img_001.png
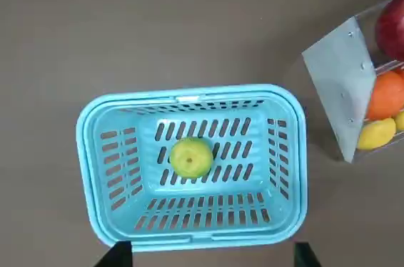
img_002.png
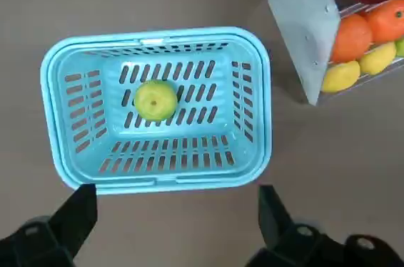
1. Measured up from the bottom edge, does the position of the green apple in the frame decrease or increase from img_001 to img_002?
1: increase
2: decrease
1
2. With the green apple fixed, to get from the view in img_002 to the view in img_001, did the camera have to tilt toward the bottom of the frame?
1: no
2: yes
1
